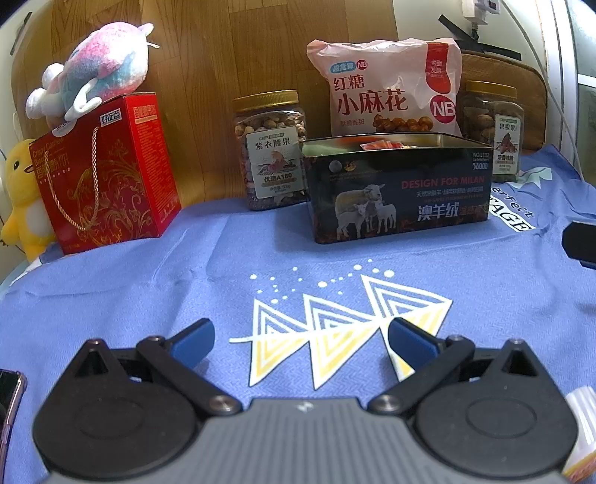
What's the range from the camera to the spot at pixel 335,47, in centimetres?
I'd estimate 30.9 cm.
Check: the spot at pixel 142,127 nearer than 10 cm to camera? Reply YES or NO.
NO
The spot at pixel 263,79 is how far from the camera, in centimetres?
Its depth is about 35.6 cm.
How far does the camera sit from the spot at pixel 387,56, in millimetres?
Roughly 295 mm from the viewpoint.
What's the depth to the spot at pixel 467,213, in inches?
10.1 in or so.
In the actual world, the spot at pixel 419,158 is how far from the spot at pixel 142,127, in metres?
Roughly 0.329 m.
